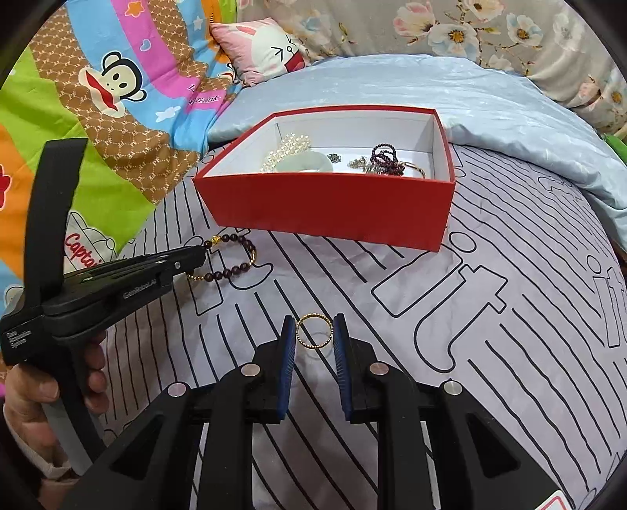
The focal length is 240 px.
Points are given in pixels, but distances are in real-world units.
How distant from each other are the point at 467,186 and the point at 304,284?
0.207 metres

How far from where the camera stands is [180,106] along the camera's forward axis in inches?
16.65

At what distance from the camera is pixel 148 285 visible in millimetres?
115

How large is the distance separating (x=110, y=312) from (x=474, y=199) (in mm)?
308

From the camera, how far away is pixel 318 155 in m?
0.269

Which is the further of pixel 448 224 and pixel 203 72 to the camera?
pixel 203 72

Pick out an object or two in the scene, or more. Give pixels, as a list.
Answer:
- dark purple bead strand (385, 155)
- thin gold ring (314, 330)

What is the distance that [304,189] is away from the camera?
0.174m

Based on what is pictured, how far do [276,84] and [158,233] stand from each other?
623mm

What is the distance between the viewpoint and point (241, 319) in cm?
17.8

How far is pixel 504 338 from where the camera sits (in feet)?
0.407

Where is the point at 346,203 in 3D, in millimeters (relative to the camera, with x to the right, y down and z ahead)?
(23, -44, 172)

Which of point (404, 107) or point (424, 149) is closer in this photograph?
point (404, 107)

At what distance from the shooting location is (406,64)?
62.9 cm

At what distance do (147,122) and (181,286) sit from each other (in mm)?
449

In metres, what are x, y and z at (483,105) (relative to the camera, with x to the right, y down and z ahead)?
(0.334, -0.314, 0.316)

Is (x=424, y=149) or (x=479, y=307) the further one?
(x=424, y=149)

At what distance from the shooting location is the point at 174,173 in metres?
0.429
